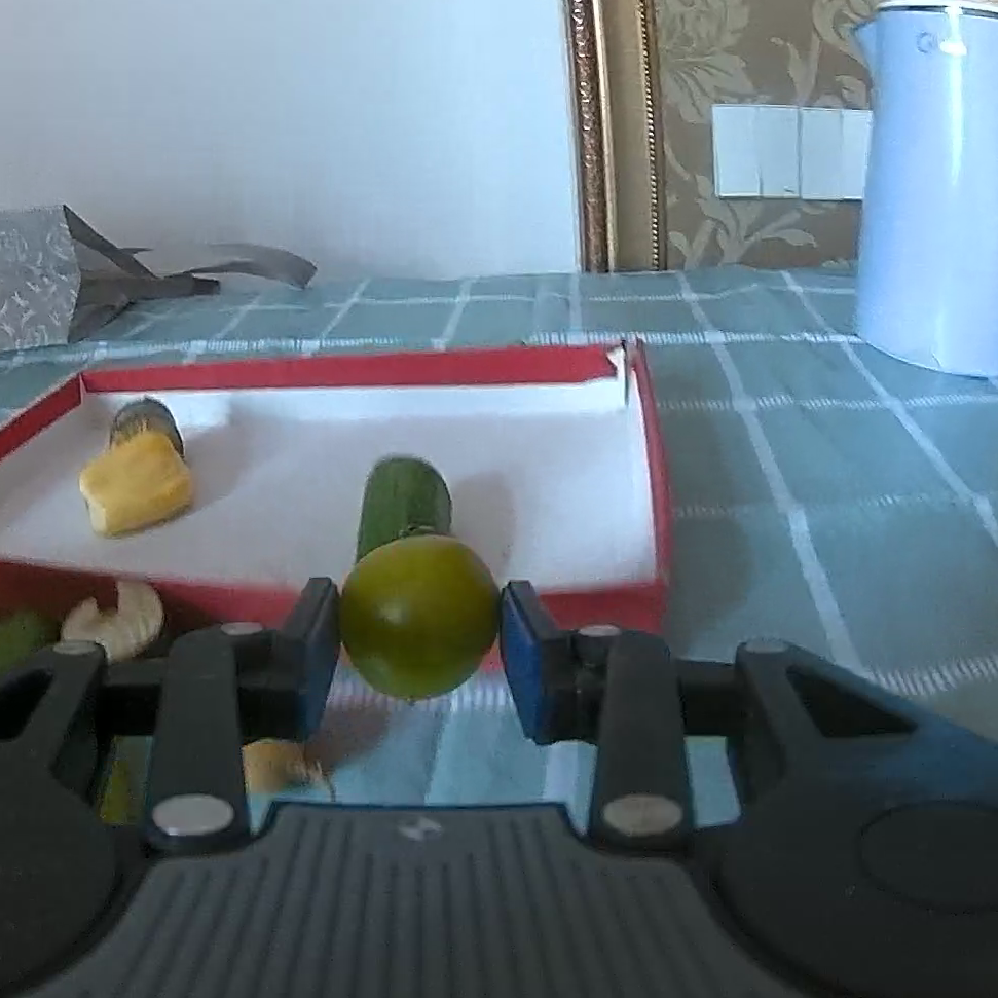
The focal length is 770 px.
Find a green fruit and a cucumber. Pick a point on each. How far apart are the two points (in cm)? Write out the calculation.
Green fruit: at (420, 599), depth: about 13.1 cm
Cucumber: at (403, 496), depth: about 26.8 cm
Gap across the image: about 0.6 cm
Depth gap = 26.8 - 13.1 = 13.7 cm
Straight-line distance = sqrt(gap across the image^2 + depth gap^2) = sqrt(0.6^2 + 13.7^2) = 13.7 cm
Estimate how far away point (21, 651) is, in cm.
20.8
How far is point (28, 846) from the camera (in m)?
0.05
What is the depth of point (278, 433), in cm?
39.4
